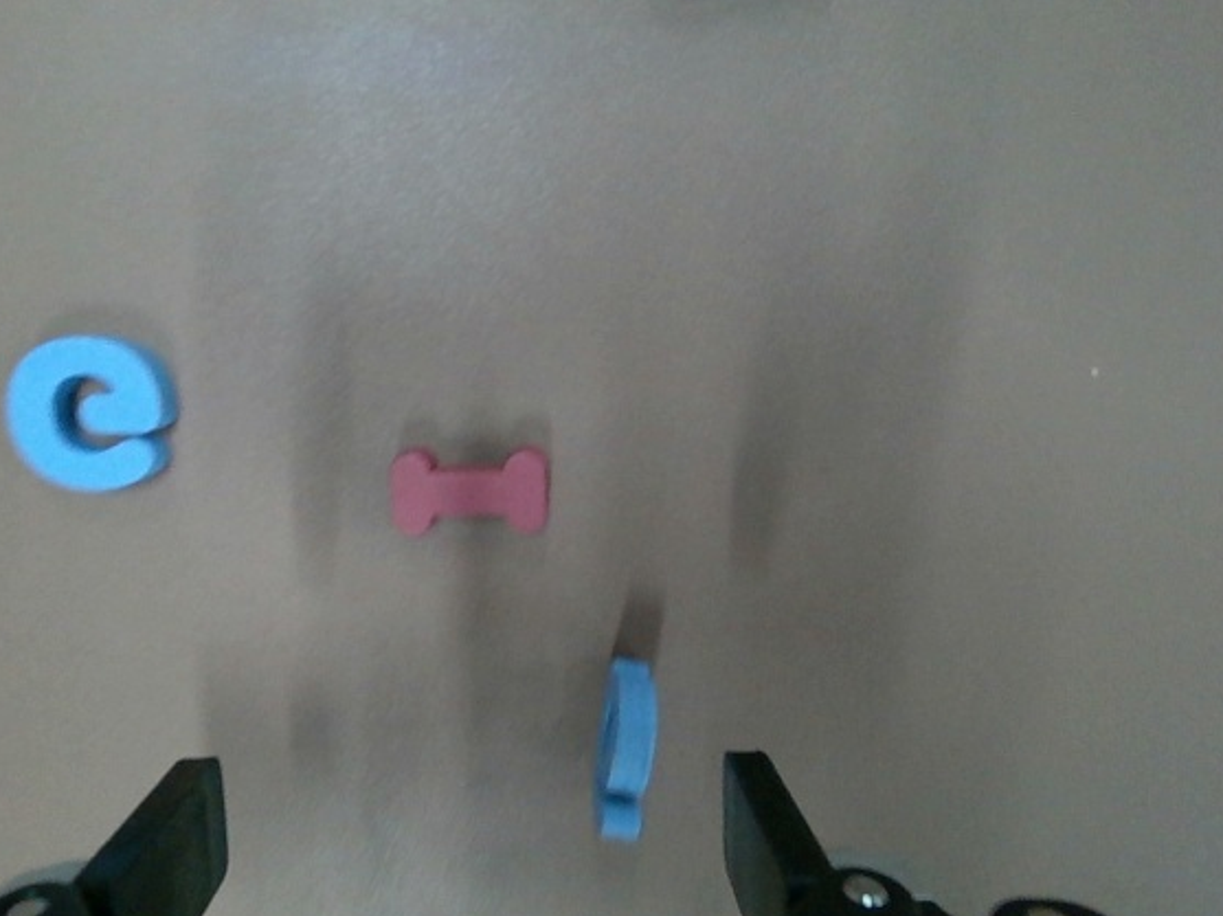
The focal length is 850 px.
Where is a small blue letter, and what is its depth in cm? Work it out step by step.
Pixel: (624, 750)
Edge pixels: (618, 841), (636, 659)
Apparent size = sqrt((636 - 618)^2 + (841 - 659)^2) = 183 px
True size ≈ 3.7 cm
Depth = focal length * true size / apparent size = 850 * 3.7 / 183 = 17.2 cm
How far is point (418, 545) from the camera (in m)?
0.185
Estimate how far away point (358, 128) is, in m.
0.170
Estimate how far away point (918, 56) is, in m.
0.168
